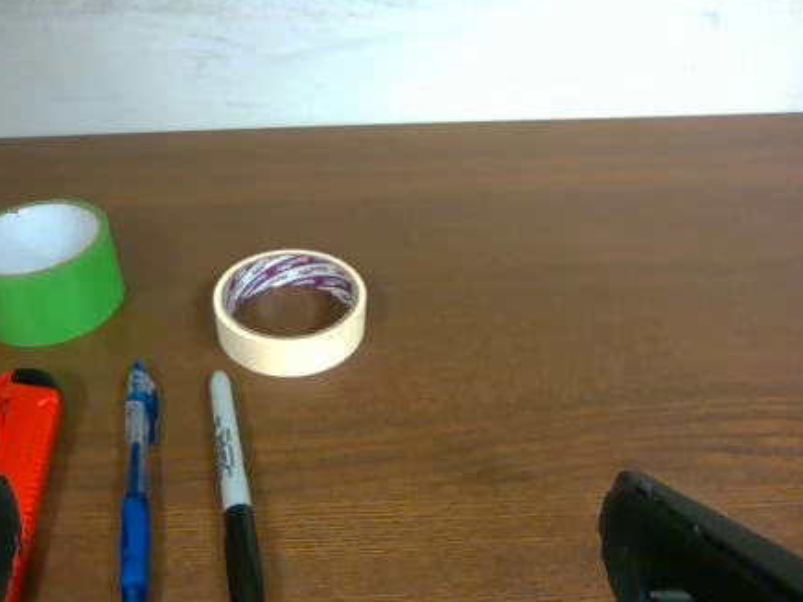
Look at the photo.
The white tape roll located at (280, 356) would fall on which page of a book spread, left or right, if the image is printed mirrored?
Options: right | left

right

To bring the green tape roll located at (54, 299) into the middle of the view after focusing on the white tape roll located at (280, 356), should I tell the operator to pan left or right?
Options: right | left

left

